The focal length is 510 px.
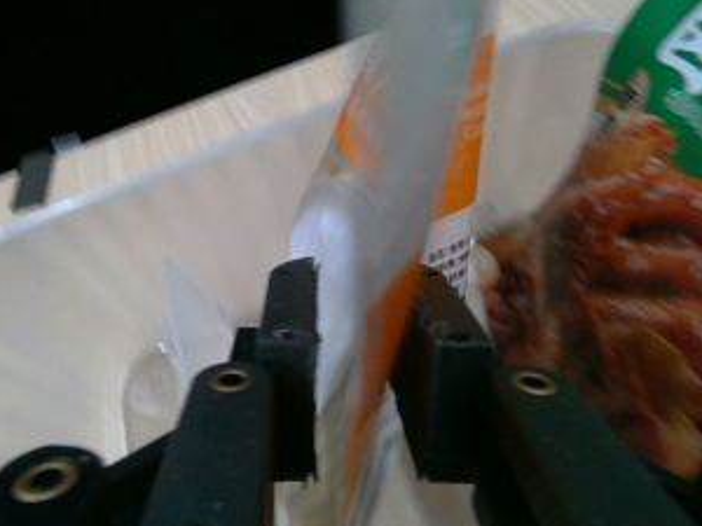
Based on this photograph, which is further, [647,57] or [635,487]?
[647,57]

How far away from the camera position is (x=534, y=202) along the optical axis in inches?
9.20

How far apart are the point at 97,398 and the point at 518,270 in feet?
0.603

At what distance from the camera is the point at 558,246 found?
0.174 metres

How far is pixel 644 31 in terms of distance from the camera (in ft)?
0.508

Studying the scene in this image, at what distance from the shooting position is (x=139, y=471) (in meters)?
0.062

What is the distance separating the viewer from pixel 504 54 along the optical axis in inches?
6.85

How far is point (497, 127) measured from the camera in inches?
7.84

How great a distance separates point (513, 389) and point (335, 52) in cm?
29.7

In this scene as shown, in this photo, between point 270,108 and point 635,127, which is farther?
point 270,108

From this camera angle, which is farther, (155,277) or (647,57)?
(155,277)

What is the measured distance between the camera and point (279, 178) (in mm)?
176

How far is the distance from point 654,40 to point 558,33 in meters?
0.030

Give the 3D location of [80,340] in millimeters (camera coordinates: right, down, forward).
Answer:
(-108, 31, 193)

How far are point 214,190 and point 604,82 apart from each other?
13.2 centimetres

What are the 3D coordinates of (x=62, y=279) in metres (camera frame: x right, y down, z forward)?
(-0.103, 0.006, 0.171)

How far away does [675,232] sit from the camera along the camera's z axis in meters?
0.132

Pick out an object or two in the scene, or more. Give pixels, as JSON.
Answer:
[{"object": "packet", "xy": [391, 157]}]
